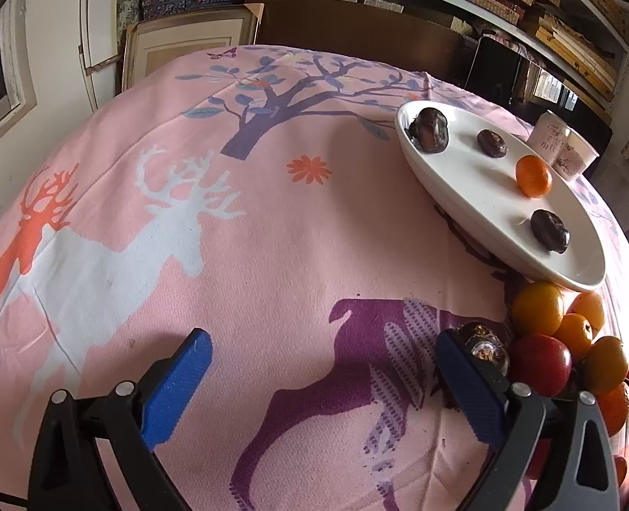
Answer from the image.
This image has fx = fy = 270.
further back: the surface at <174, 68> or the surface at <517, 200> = The surface at <174, 68>
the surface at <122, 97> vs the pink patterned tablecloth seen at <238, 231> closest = The pink patterned tablecloth seen at <238, 231>
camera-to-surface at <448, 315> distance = 13.7 centimeters
